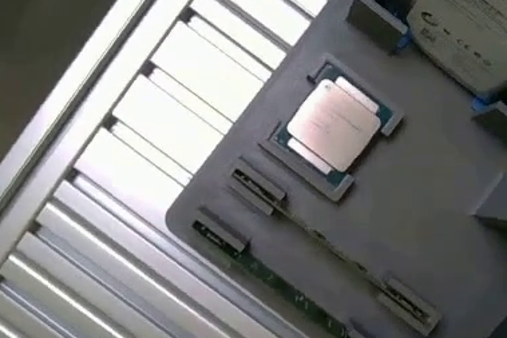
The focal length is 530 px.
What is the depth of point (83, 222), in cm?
32.4
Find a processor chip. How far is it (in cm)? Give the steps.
Pixel: (332, 124)
Endpoints: (302, 103), (363, 149)
Size in the image = √((363 - 302)² + (149 - 103)²) = 76 px
Physical size ≈ 4.3 cm
Depth = focal length × physical size / size in the image = 530 × 4.3 / 76 = 30.0 cm
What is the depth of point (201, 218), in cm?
29.0
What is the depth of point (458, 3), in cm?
23.1
